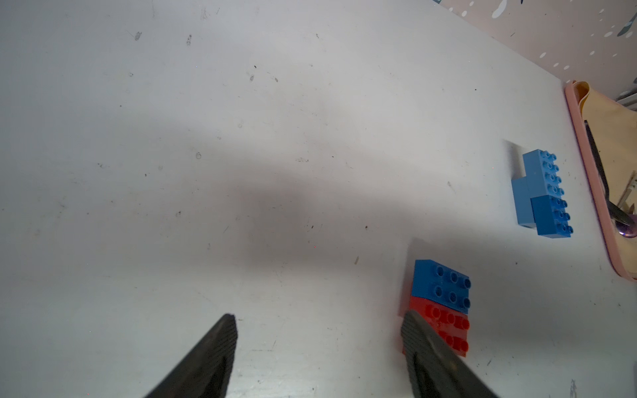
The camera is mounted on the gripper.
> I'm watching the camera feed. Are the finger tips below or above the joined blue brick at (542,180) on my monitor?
below
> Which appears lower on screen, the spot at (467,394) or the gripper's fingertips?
the spot at (467,394)
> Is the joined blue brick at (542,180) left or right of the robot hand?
right
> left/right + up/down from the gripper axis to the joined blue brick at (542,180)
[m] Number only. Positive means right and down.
[0.306, 0.032]
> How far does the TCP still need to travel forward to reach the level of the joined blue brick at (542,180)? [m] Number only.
0.215
